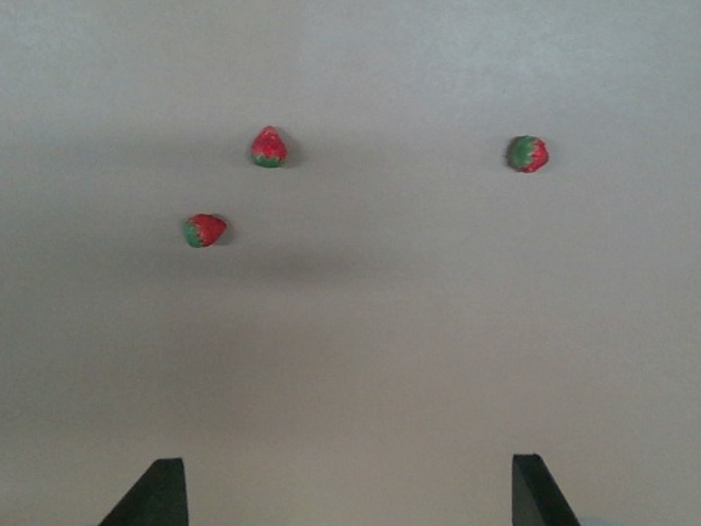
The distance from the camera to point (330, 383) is 60 cm.
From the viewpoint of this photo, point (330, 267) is 56 cm away.
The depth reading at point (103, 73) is 52 cm.
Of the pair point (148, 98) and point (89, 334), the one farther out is point (89, 334).
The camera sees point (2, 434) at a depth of 66 cm.
